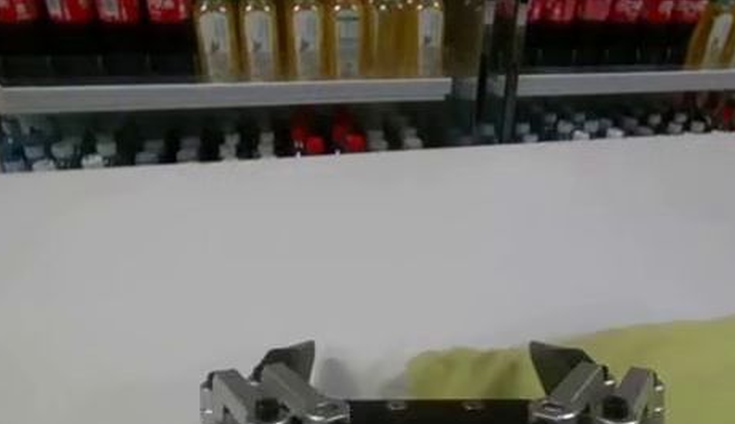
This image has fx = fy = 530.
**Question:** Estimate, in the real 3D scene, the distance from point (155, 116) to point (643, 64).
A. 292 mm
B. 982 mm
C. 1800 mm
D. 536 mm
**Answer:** B.

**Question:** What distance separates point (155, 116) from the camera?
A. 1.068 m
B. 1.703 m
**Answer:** A.

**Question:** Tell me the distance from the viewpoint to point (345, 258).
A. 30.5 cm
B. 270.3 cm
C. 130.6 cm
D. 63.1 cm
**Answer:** A.

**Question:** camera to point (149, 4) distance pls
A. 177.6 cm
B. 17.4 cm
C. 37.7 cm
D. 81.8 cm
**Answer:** D.

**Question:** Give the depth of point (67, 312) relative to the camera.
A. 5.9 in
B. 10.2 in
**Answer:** B.

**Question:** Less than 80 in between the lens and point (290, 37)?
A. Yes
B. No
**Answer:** A.

